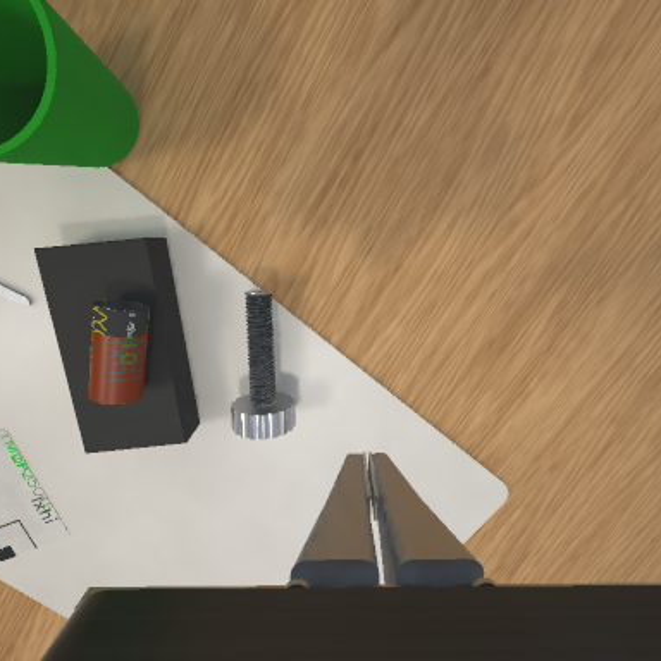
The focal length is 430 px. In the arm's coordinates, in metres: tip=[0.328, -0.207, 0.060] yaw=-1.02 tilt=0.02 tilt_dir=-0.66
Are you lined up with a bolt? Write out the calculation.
Bolt: pixel (264, 403)
Spot straight below the gripper: (348, 351)
Error right in the image ≈ -0.051 m
Error up in the image ≈ -0.024 m
Image right, in the arm's axes = (cos(yaw), sin(yaw)) = (cos(-1.02), sin(-1.02)) = (0.523, -0.852)
Image up, in the arm's axes = (-sin(yaw), cos(yaw)) = (0.852, 0.523)
Move = error right * image right + error up * image up = -0.051 * (0.523, -0.852) + (-0.024) * (0.852, 0.523) = (-0.047, 0.031) m
Goal = tip + move = (0.328, -0.207) + (-0.047, 0.031) = (0.281, -0.176) m
Length of the move = sqrt((-0.047)^2 + 0.031^2) = 0.056 m
Lined up (within 0.02 m)? 0.056 >= 0.02, so no
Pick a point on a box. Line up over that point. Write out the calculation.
Box: pixel (166, 355)
Spot straight below the gripper: (348, 351)
Error right in the image ≈ -0.104 m
Error up in the image ≈ 0.006 m
Image right, in the arm's axes = (cos(yaw), sin(yaw)) = (cos(-1.02), sin(-1.02)) = (0.523, -0.852)
Image up, in the arm's axes = (-sin(yaw), cos(yaw)) = (0.852, 0.523)
Move = error right * image right + error up * image up = -0.104 * (0.523, -0.852) + 0.006 * (0.852, 0.523) = (-0.049, 0.092) m
Goal = tip + move = (0.328, -0.207) + (-0.049, 0.092) = (0.279, -0.115) m
Length of the move = sqrt((-0.049)^2 + 0.092^2) = 0.104 m
Lined up already (within 0.02 m)? 0.104 >= 0.02, so no
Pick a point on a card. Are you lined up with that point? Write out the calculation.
Card: pixel (0, 494)
Spot straight below the gripper: (348, 351)
Error right in the image ≈ -0.232 m
Error up in the image ≈ -0.096 m
Image right, in the arm's axes = (cos(yaw), sin(yaw)) = (cos(-1.02), sin(-1.02)) = (0.523, -0.852)
Image up, in the arm's axes = (-sin(yaw), cos(yaw)) = (0.852, 0.523)
Move = error right * image right + error up * image up = -0.232 * (0.523, -0.852) + (-0.096) * (0.852, 0.523) = (-0.203, 0.147) m
Goal = tip + move = (0.328, -0.207) + (-0.203, 0.147) = (0.125, -0.060) m
Length of the move = sqrt((-0.203)^2 + 0.147^2) = 0.251 m
Lined up (within 0.02 m)? 0.251 >= 0.02, so no
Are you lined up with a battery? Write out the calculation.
Battery: pixel (117, 352)
Spot straight below the gripper: (348, 351)
Error right in the image ≈ -0.117 m
Error up in the image ≈ 0.016 m
Image right, in the arm's axes = (cos(yaw), sin(yaw)) = (cos(-1.02), sin(-1.02)) = (0.523, -0.852)
Image up, in the arm's axes = (-sin(yaw), cos(yaw)) = (0.852, 0.523)
Move = error right * image right + error up * image up = -0.117 * (0.523, -0.852) + 0.016 * (0.852, 0.523) = (-0.048, 0.108) m
Goal = tip + move = (0.328, -0.207) + (-0.048, 0.108) = (0.280, -0.099) m
Length of the move = sqrt((-0.048)^2 + 0.108^2) = 0.118 m
Lined up (within 0.02 m)? 0.118 >= 0.02, so no
